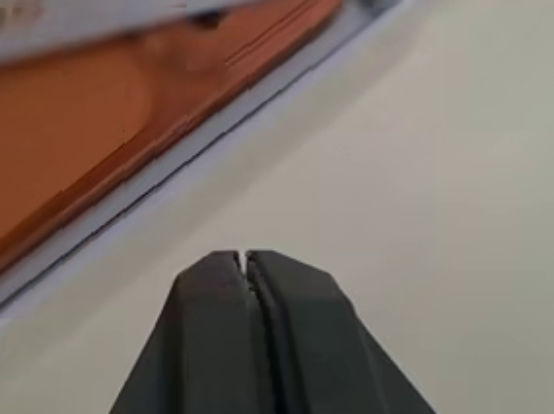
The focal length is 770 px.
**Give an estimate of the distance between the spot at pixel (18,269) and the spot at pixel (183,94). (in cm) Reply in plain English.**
As the crow flies, the spot at pixel (18,269) to the spot at pixel (183,94) is 4.3 centimetres.

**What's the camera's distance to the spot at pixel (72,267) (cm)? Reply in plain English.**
In this image, the depth of the spot at pixel (72,267) is roughly 13.3 centimetres.

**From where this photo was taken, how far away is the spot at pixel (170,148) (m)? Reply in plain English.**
From the viewpoint of this photo, the spot at pixel (170,148) is 0.141 metres away.

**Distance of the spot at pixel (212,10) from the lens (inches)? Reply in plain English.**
The camera sees the spot at pixel (212,10) at a depth of 5.6 inches.

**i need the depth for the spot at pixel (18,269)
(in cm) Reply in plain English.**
The spot at pixel (18,269) lies at roughly 12.3 centimetres from the camera.

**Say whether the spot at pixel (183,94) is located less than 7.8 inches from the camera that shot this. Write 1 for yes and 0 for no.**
1

